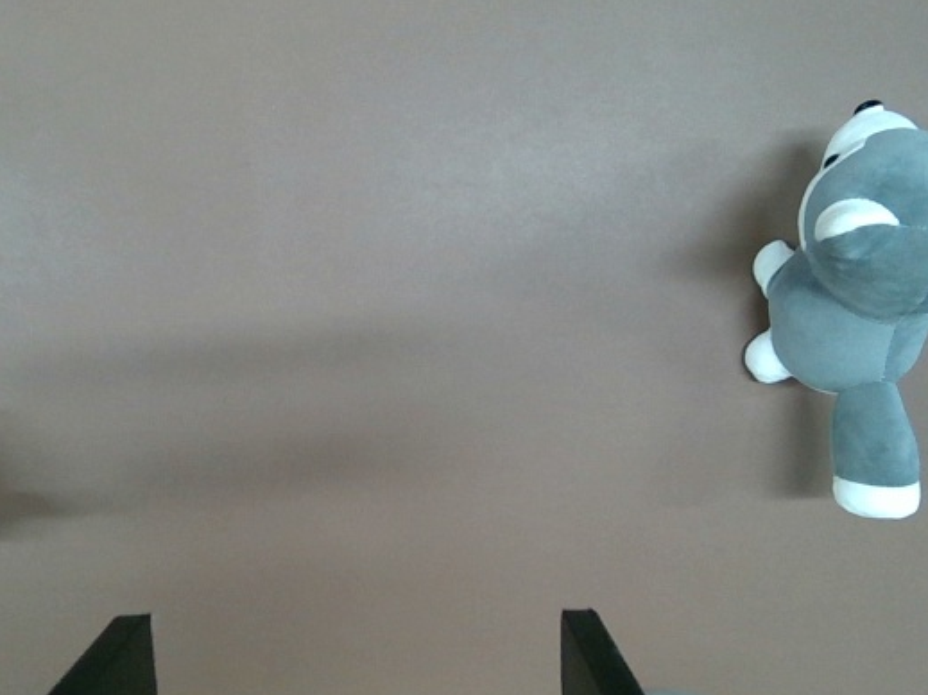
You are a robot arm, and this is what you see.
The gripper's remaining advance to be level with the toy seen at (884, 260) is 10 inches.
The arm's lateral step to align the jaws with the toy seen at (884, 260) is 11 inches right.
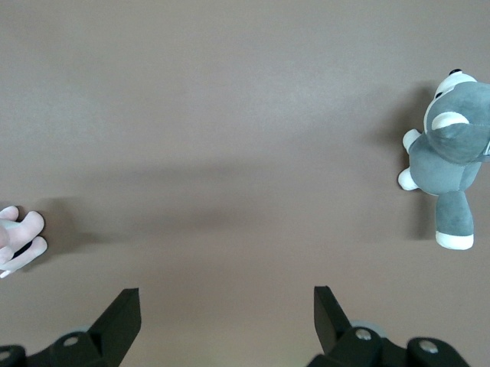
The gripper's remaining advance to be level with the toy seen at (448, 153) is 11 inches.
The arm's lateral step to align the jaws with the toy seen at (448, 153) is 12 inches right.
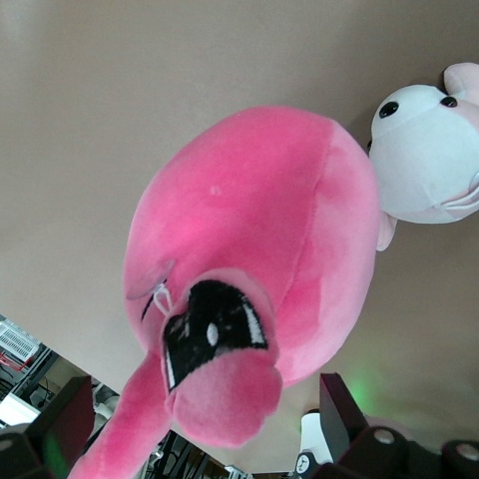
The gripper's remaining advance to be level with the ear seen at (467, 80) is 8 inches.
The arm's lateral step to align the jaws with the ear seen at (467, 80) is 9 inches right.
